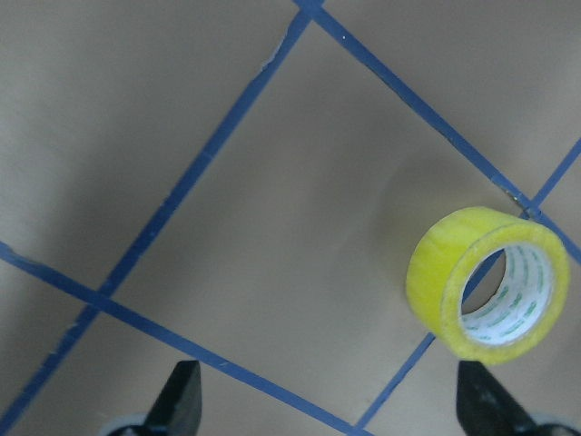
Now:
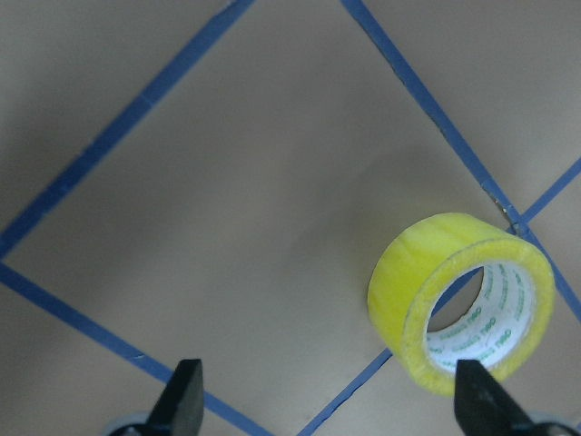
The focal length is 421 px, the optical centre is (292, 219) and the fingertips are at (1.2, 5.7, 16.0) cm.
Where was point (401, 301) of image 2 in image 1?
[435, 288]
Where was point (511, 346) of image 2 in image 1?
[537, 315]
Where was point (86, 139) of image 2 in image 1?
[164, 193]
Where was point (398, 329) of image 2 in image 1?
[436, 313]
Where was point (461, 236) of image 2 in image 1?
[479, 227]
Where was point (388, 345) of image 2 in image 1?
[430, 329]
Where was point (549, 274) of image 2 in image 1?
[561, 248]
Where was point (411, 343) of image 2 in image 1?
[449, 323]
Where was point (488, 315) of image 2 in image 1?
[515, 292]
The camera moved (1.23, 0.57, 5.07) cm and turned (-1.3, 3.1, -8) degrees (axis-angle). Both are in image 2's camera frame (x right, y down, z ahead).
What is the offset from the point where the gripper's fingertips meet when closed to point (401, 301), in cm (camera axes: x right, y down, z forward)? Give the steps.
Same point in image 1: (435, 288)
Lens distortion: small
Without the rotation = (435, 288) rotated by (1.3, -3.1, 8) degrees = (400, 294)
Shift in y = 294 - 301 = -7 px, too small to triangulate
Depth: about 24.8 cm
Right of the camera = (x - centre x) * depth / focal length = (401 - 292) * 24.8 / 421 = 6.4 cm
Down from the camera = (y - centre y) * depth / focal length = (301 - 219) * 24.8 / 421 = 4.8 cm
From the fingertips = (right, down, depth) - fingertips = (6.4, 4.8, 24.8) - (1.2, 5.7, 16.0) = (5.2, -0.9, 8.8) cm
Between the fingers? no
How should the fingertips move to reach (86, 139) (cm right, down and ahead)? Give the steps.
Same point in image 1: (164, 193)
Lens distortion: small
Without the rotation = (164, 193) rotated by (1.3, -3.1, 8) degrees = (144, 163)
Shift in x = 144 - 86 = 58 px
Pixels from centre = 144 - 292 = -148 px
Depth = (focal length * move right - pixels from centre * move ahead) / shift = (421 * 1.23 - (-148) * 5.07) / 58 = (517.83 - (-750.36)) / 58 = 1268.19 / 58 = 21.9 cm
Right of the camera = (x - centre x) * depth / focal length = (86 - 292) * 21.9 / 421 = -10.7 cm
Down from the camera = (y - centre y) * depth / focal length = (139 - 219) * 21.9 / 421 = -4.2 cm
From the fingertips = (right, down, depth) - fingertips = (-10.7, -4.2, 21.9) - (1.2, 5.7, 16.0) = (-11.9, -9.9, 5.9) cm
Between the fingers? no
